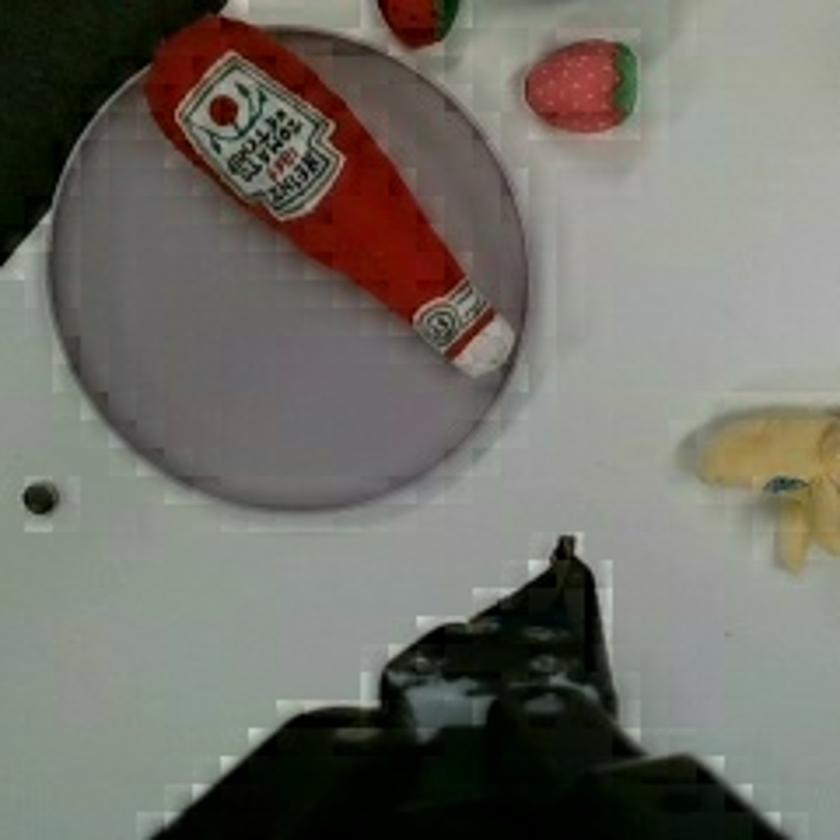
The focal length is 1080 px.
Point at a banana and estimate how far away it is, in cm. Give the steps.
Location: (820, 463)
Endpoints: (817, 407), (817, 547)
Apparent size = 547 - 407 = 140 px
Real size ≈ 7.7 cm
Distance = focal length × real size / apparent size = 1080 × 7.7 / 140 = 59.4 cm
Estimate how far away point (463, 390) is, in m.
0.595
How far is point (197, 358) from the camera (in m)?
0.582
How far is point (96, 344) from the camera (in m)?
0.569
